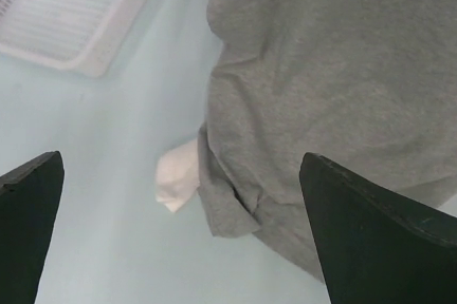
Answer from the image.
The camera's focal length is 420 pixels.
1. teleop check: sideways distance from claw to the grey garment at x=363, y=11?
right by 172 mm
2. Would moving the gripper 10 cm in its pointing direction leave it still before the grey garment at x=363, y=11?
yes
